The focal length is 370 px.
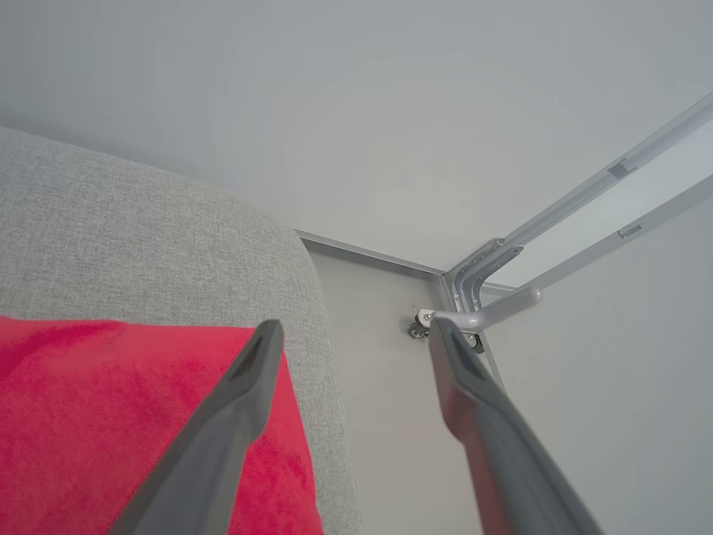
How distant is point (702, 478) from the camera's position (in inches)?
19.21

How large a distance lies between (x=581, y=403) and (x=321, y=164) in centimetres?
61.2

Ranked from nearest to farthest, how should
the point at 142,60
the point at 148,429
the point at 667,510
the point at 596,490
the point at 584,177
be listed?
the point at 148,429
the point at 142,60
the point at 667,510
the point at 596,490
the point at 584,177

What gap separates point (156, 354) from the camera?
15.2 cm

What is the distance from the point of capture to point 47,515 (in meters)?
0.10

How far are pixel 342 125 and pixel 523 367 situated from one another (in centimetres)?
59.2

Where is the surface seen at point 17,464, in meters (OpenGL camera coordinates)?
(-0.109, -0.063, -0.108)

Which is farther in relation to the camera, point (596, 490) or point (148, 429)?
point (596, 490)

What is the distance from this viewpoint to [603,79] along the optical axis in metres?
0.53

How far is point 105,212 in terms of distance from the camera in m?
0.21

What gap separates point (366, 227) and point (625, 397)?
1.758 feet

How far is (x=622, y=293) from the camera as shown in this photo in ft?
2.12

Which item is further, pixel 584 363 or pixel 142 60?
pixel 584 363

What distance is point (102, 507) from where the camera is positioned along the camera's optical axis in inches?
4.52

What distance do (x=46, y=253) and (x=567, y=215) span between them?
831 millimetres

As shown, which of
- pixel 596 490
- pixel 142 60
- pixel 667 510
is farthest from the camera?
pixel 596 490

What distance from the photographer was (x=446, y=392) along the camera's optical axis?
0.273 feet

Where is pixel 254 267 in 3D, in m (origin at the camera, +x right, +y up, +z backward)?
(-0.070, 0.000, -0.253)

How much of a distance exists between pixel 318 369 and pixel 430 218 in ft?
1.80

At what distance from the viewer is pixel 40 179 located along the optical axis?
19.8 cm

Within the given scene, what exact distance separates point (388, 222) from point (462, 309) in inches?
13.88

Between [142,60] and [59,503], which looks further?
[142,60]

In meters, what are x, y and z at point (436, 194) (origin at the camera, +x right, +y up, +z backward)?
(0.145, 0.132, -0.683)
